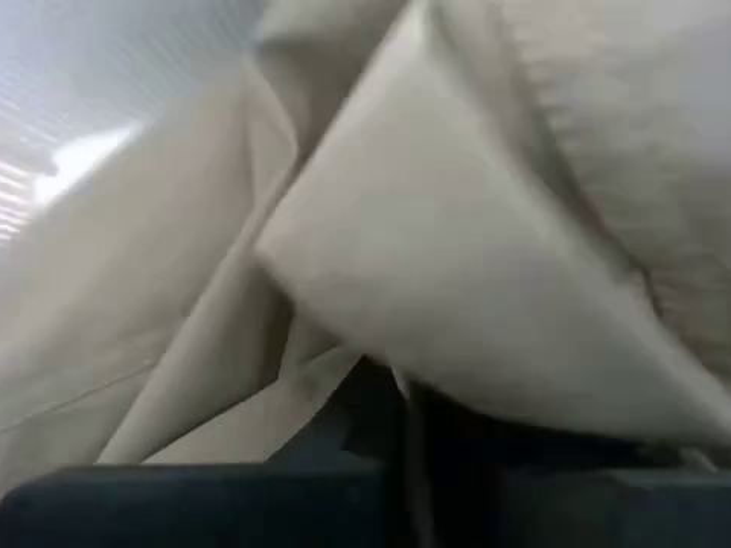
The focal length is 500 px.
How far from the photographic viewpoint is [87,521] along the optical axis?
1.40 inches

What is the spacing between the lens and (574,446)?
62 millimetres

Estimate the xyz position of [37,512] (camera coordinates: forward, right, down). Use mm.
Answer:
(35, -24, 17)

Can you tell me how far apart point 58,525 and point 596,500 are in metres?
0.041

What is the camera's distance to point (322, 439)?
6.2 cm

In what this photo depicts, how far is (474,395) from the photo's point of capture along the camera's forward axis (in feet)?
0.254

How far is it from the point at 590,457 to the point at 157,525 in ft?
0.160

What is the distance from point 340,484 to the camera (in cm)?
3.5

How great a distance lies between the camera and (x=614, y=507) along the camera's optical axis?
37 mm

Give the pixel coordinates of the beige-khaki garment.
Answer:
(561,198)

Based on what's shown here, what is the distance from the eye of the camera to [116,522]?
35 millimetres

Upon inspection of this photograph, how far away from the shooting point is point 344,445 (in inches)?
2.34

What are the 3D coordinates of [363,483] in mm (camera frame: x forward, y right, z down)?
(35, 0, 15)
